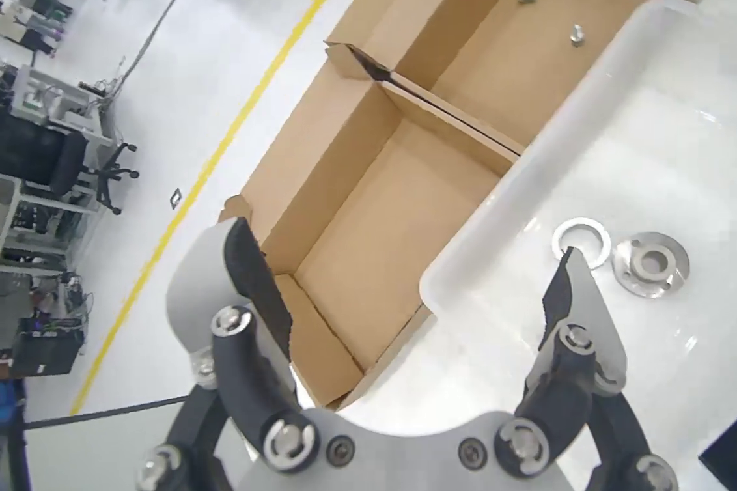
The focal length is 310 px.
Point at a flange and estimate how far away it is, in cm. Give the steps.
Position in the image: (651, 264)
Endpoints: (642, 232), (659, 297)
Apparent size = √((659 - 642)² + (297 - 232)²) = 67 px
Actual size ≈ 5.6 cm
Distance = focal length × actual size / apparent size = 310 × 5.6 / 67 = 25.9 cm
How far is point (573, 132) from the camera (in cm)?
26.7
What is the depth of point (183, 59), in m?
2.495
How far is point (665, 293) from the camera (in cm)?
24.9
